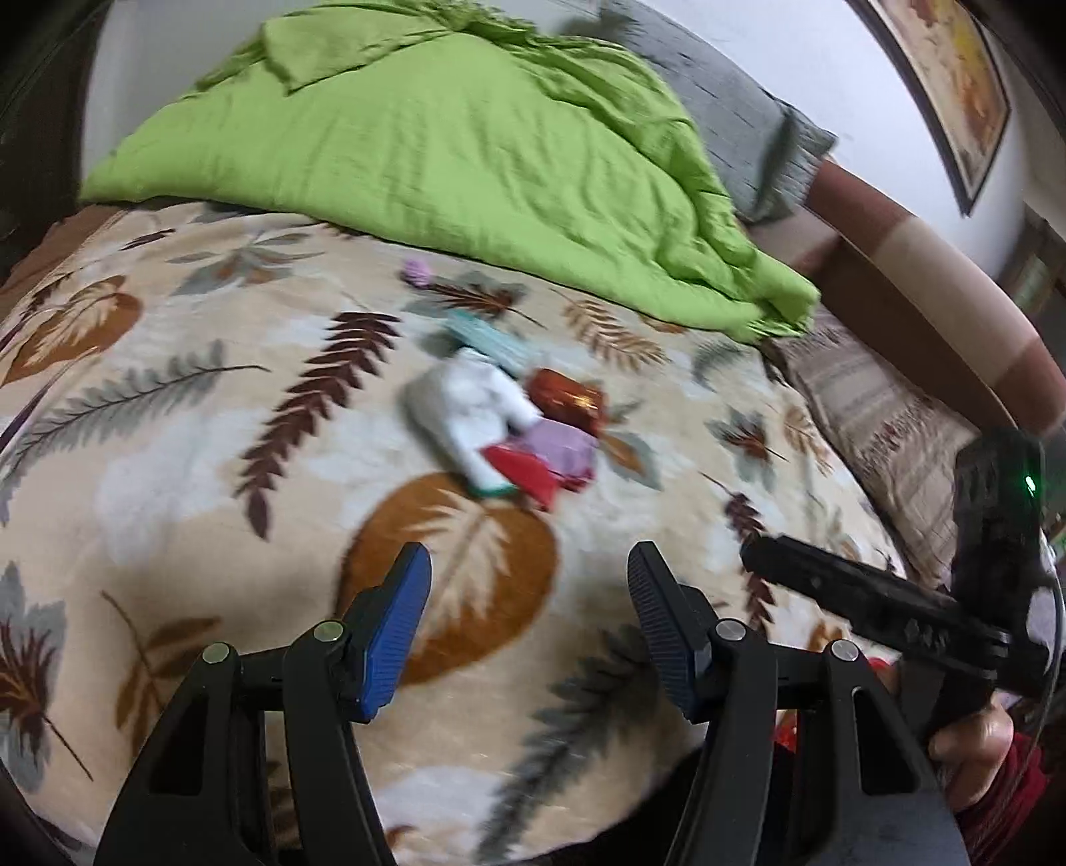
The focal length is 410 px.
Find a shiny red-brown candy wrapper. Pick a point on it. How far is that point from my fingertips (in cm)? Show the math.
Where the fingertips would meet: pixel (530, 551), depth ~ 13.1 cm
Shiny red-brown candy wrapper: pixel (567, 397), depth ~ 33.0 cm
Forward = object depth - fingertip depth = 33.0 - 13.1 = 19.9 cm
Right of the fingertips ~ 3.0 cm
Down from the fingertips ~ -7.3 cm
Total distance = sqrt(forward**2 + right**2 + down**2) = sqrt(19.9**2 + 3.0**2 + (-7.3)**2) = 21.4 cm
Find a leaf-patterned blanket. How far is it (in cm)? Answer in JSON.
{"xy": [200, 467], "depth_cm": 17.9}
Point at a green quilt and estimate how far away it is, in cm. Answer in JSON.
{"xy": [434, 147], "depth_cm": 41.7}
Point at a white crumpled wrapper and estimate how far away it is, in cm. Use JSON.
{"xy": [460, 414], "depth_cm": 25.0}
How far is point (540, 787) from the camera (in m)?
0.155
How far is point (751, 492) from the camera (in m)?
0.385
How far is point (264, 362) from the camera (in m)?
0.243
